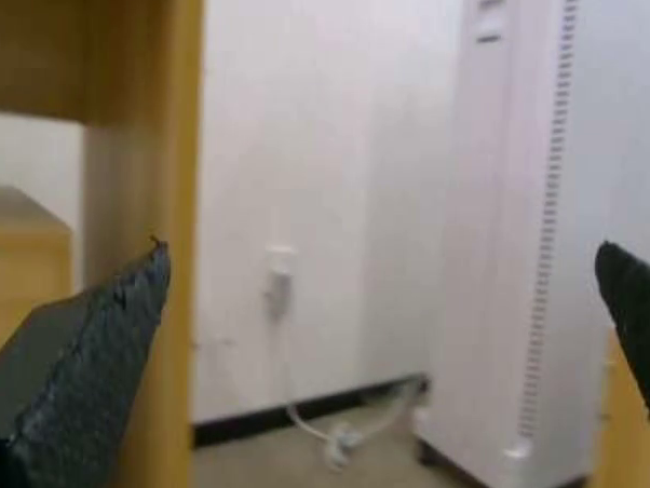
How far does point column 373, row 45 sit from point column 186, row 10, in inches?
43.6 inches
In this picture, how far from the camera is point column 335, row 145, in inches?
58.8 inches
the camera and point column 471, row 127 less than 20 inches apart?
no
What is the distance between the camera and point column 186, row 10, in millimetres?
488 millimetres
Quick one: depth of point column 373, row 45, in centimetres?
152.9 centimetres
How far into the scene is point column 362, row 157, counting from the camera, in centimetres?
155.1 centimetres
